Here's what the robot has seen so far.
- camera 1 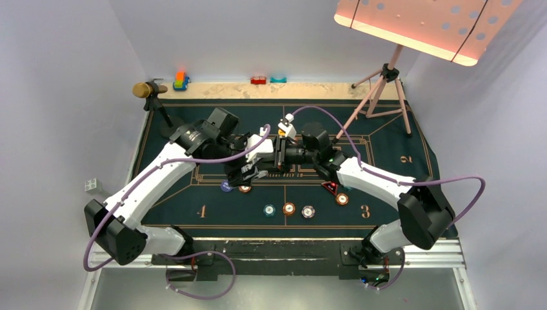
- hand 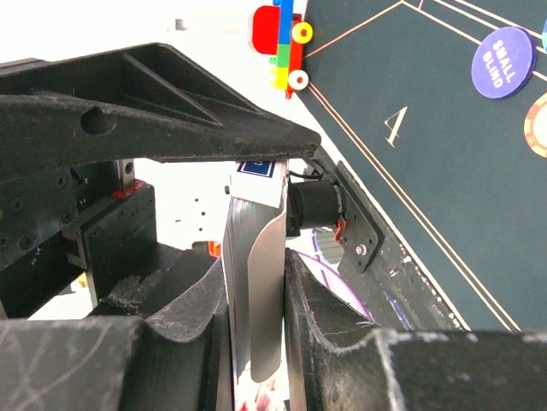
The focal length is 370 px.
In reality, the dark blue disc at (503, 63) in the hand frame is 4cm wide.
